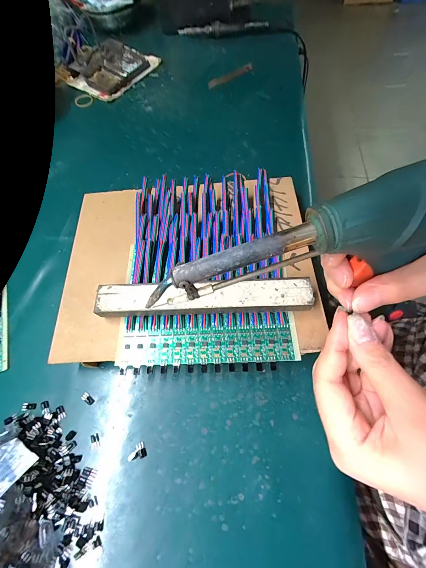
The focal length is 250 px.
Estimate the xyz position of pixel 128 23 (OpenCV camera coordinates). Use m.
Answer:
(-0.185, -0.570, 0.550)

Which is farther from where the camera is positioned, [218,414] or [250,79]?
[250,79]

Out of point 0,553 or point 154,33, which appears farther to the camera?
point 154,33

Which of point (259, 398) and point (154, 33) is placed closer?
point (259, 398)

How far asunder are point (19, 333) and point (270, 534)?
12.20 inches

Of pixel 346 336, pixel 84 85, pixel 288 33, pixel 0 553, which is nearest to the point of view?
pixel 346 336

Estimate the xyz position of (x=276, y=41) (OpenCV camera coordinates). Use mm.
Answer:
(133, -506, 524)

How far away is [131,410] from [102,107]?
19.91 inches

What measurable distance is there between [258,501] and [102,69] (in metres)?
0.69

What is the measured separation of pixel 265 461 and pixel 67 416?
0.19 m

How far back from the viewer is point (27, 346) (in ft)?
0.91

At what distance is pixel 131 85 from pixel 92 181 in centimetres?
23.7

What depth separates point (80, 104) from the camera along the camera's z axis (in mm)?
463

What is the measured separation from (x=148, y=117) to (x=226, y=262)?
1.400 ft

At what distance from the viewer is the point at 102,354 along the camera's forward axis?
0.23 metres

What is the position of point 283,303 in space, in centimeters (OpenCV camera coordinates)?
(6.1, 1.7, 22.0)

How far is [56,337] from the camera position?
0.24m

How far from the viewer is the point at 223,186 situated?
310mm

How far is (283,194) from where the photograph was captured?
300 mm

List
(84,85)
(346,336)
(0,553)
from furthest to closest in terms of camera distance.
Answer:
1. (84,85)
2. (0,553)
3. (346,336)

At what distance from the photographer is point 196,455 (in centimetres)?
22.4

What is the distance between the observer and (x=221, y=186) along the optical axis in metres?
0.31

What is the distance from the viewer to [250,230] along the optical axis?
26.8 cm
